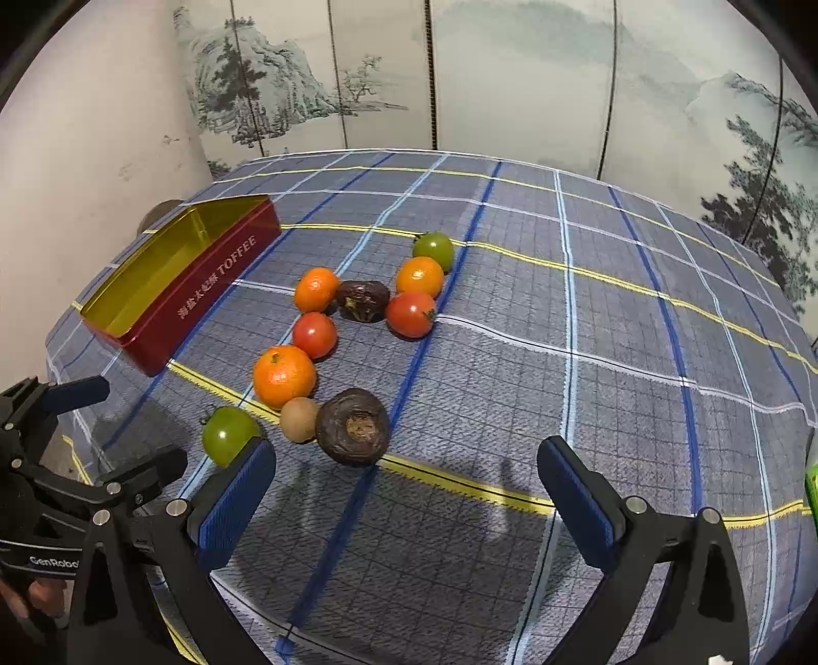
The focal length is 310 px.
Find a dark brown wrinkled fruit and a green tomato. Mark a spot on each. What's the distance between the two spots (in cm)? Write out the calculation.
Dark brown wrinkled fruit: pixel (350, 423), depth ≈ 15.4 cm
Green tomato: pixel (228, 430), depth ≈ 14.6 cm
Offset across the image ≈ 6.8 cm
Depth offset = 15.4 - 14.6 = 0.8 cm
Distance = sqrt(offset across the image^2 + depth offset^2) = sqrt(6.8^2 + 0.8^2) = 6.8 cm
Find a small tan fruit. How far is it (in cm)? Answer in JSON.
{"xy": [299, 412], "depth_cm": 16.1}
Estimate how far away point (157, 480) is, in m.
0.10
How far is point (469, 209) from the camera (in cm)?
34.8
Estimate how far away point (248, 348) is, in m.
0.22
